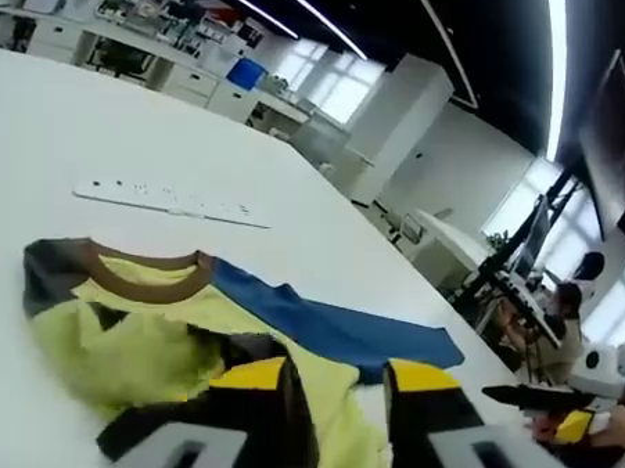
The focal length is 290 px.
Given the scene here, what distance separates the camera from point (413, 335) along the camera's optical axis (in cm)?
42.8

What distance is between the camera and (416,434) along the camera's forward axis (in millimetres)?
59

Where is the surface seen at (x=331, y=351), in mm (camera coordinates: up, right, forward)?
(-125, 20, 296)

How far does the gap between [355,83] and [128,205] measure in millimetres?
5902

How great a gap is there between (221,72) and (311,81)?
174.10 inches

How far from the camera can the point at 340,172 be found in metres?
3.938

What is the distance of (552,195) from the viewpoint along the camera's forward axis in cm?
68.6

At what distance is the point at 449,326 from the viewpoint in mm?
559

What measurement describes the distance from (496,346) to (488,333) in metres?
0.161

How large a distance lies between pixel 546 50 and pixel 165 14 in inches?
233.68

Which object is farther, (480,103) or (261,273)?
(480,103)

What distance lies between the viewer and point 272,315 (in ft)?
0.958

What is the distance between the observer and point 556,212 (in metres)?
1.258

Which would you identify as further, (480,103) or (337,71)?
(337,71)

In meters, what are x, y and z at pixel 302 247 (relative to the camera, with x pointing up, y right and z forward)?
(-0.021, -0.016, 0.474)

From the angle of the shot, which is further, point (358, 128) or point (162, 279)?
point (358, 128)

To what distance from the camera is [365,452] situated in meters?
0.178

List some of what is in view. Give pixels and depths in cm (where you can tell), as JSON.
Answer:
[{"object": "brown collar", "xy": [140, 269], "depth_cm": 23.2}, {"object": "garment", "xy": [173, 351]}, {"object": "blue sleeve", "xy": [320, 331], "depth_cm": 31.5}, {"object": "long white strip", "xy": [161, 200], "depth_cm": 34.4}]
